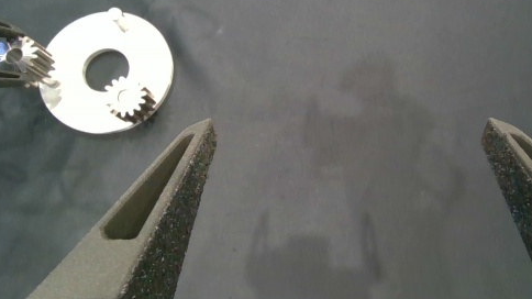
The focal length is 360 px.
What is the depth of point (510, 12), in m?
0.419
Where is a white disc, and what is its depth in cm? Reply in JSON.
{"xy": [92, 36], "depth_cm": 38.3}
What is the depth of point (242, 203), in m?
0.363
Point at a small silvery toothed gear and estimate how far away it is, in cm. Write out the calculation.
Position in the image: (21, 56)
Opposite edges: (20, 71), (35, 42)
Span in the image = √((35 − 20)² + (71 − 42)²) = 33 px
Physical span ≈ 3.0 cm
Distance from the camera = focal length × physical span ÷ span in the image = 360 × 3.0 ÷ 33 = 32.7 cm
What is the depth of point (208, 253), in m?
0.352
